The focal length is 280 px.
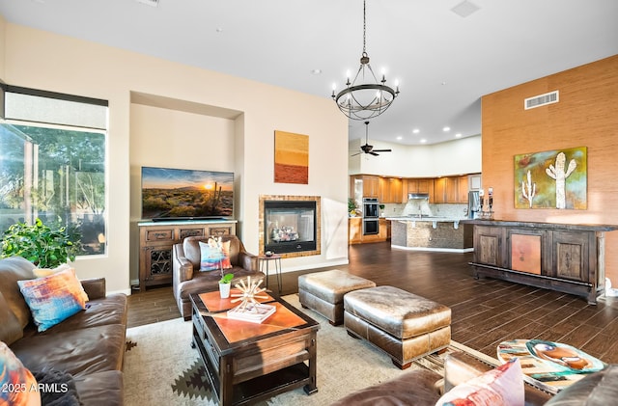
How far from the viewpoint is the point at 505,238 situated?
15.5ft

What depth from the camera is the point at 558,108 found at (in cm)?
466

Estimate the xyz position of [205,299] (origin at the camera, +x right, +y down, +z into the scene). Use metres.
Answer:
(-0.90, 0.84, 2.45)

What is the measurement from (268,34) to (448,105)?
14.8 feet

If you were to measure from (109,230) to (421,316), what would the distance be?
13.7 feet

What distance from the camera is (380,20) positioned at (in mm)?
3395

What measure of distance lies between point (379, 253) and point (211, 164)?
4.81 meters

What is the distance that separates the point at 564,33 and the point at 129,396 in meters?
5.93

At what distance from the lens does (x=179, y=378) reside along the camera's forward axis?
82.6 inches

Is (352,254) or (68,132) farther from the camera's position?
(352,254)

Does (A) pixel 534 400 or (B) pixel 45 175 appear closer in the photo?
(A) pixel 534 400

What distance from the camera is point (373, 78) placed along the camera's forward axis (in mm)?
4973

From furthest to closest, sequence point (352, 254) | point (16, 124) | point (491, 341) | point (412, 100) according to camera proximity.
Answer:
point (352, 254) > point (412, 100) > point (16, 124) > point (491, 341)

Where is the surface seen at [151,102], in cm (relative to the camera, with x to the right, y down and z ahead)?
(-261, -166, 465)

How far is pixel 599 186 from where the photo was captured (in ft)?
14.0

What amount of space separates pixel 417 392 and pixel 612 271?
490cm

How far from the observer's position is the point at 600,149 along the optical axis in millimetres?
4242

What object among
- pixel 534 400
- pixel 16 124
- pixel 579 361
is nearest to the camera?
pixel 534 400

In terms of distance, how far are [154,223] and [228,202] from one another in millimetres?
1243

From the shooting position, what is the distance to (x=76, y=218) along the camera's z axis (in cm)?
398

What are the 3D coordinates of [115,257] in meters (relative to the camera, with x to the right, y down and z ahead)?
(-2.80, 0.78, 4.07)

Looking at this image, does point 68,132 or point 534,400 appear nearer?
point 534,400

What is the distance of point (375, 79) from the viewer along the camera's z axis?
16.3 ft
